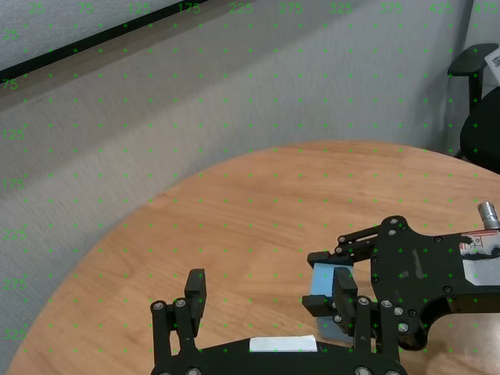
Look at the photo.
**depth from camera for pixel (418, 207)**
36.9 centimeters.

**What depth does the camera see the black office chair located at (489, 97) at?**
108.5 centimeters.

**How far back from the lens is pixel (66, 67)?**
40.3 centimeters.

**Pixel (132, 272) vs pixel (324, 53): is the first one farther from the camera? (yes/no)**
No.

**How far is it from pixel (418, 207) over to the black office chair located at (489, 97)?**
99.7 centimeters.

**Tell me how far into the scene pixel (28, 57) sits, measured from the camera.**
36.1 centimeters.

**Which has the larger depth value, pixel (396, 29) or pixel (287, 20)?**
Pixel (396, 29).

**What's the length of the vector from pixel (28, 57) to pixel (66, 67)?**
4.6 centimeters.

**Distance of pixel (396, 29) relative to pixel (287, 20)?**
41.3 centimeters.

